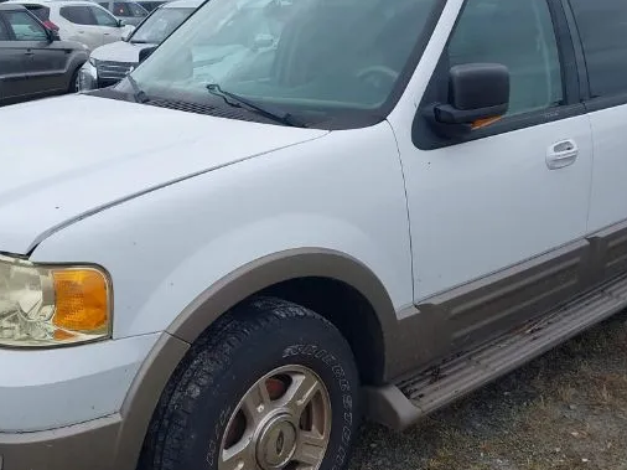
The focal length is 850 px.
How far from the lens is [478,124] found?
3.01 metres

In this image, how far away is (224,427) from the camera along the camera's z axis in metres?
2.40

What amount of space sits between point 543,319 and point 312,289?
55.0 inches

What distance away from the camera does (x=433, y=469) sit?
3245 millimetres

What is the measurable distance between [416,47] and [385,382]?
1.18 m

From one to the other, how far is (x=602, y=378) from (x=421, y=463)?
1.23 m

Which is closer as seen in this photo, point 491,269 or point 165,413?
point 165,413

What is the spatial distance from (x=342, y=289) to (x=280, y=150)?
52cm

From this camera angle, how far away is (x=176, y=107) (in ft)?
10.4

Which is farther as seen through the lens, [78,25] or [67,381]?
[78,25]

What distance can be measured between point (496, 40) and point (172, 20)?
8.73m

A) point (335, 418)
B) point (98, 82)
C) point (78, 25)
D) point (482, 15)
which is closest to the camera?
point (335, 418)

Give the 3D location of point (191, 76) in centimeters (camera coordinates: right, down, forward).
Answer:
(-51, -66, 347)

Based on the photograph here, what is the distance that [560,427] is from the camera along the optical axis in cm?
360

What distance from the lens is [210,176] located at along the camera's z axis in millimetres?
2387

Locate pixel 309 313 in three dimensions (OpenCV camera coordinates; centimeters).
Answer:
(-1, 24, 263)

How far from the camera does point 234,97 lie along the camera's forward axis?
3.14 m

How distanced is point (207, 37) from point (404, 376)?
5.60 feet

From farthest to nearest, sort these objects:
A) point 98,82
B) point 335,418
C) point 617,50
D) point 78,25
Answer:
1. point 78,25
2. point 98,82
3. point 617,50
4. point 335,418

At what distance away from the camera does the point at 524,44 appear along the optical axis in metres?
3.48

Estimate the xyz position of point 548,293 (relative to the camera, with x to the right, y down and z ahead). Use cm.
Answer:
(96, 24, 357)

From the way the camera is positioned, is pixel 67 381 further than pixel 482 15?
No

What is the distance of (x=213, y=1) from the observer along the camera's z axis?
4.00m
